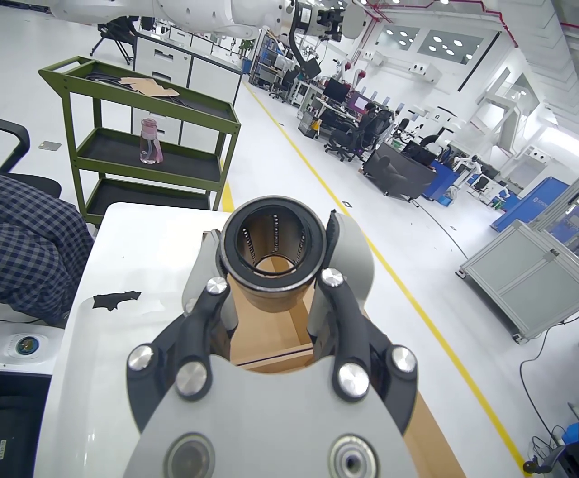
Q: Distance from camera to the surface at (347, 70) minus distance to the surface at (72, 197): what is it?
A: Approximately 4.06 meters.
Q: For this image, determine the depth of the surface at (444, 166).
A: Approximately 3.37 meters.
Q: Please identify which of the surface at (369, 146) and the surface at (385, 54) is nearest the camera.
A: The surface at (369, 146).
Q: Depth reading at the surface at (401, 301)?
A: Approximately 1.59 meters.
Q: Compute the depth of the surface at (471, 259) in camera coordinates.
A: Approximately 2.05 meters.
